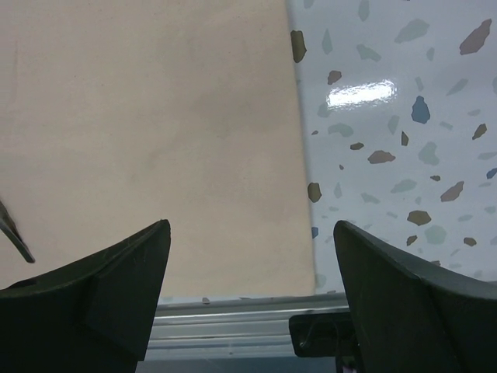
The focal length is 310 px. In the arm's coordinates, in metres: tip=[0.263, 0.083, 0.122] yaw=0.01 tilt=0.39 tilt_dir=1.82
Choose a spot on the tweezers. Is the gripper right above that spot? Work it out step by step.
Tweezers: pixel (8, 225)
Going straight down, the gripper lands at: (266, 147)
Offset right in the image ≈ -0.269 m
Offset up in the image ≈ -0.093 m
Image right, in the arm's axes = (cos(yaw), sin(yaw)) = (cos(0.01), sin(0.01)) = (1.000, 0.010)
Image up, in the arm's axes = (-sin(yaw), cos(yaw)) = (-0.010, 1.000)
Move = offset right · image right + offset up · image up = -0.269 · (1.000, 0.010) + (-0.093) · (-0.010, 1.000) = (-0.268, -0.096) m
New position = tip + move = (0.263, 0.083) + (-0.268, -0.096) = (-0.005, -0.013) m
Distance to move = √((-0.268)² + (-0.096)²) = 0.285 m
Lined up (within 0.02 m)? 0.285 ≥ 0.02, so no
